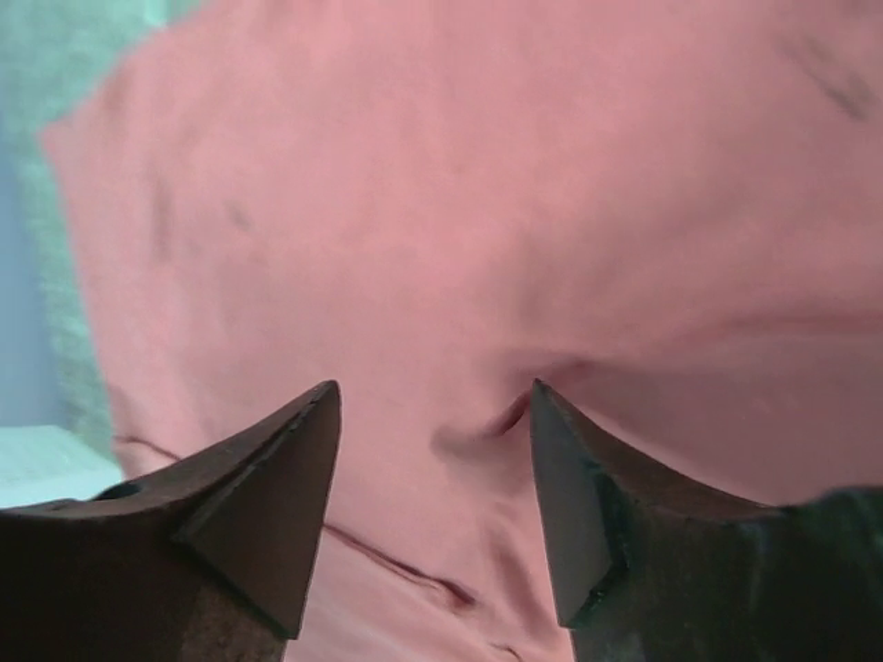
Query: What's the remaining forward stroke to the cloth located at [433, 206]?
A: 4 cm
B: 7 cm
Result: B
Query: is it lined up with the cloth located at [433, 206] within 3 cm or not
A: Yes
B: No
Result: A
